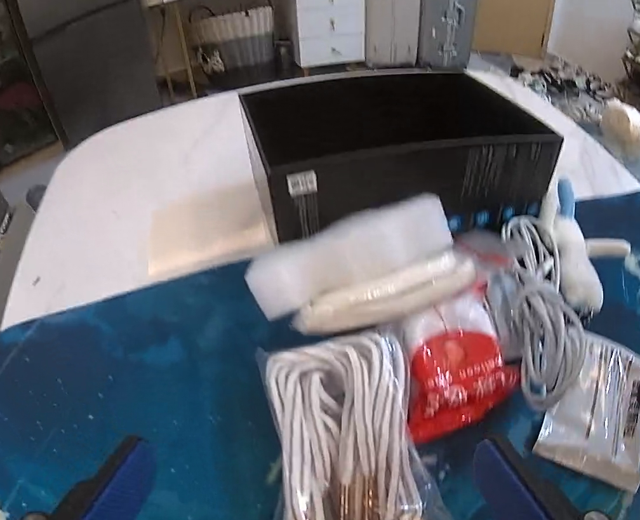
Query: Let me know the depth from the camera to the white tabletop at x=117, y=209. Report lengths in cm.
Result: Somewhere near 32.5 centimeters.
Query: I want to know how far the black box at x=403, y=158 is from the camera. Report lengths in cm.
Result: Looks like 20.3 centimeters.
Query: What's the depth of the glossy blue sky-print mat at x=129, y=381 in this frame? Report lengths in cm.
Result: Depth: 20.7 centimeters.
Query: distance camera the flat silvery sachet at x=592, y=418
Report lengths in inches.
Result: 6.5 inches from the camera.
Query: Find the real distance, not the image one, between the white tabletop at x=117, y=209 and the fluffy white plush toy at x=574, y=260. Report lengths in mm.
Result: I get 374 millimeters.
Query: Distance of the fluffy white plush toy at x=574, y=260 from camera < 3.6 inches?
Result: No.
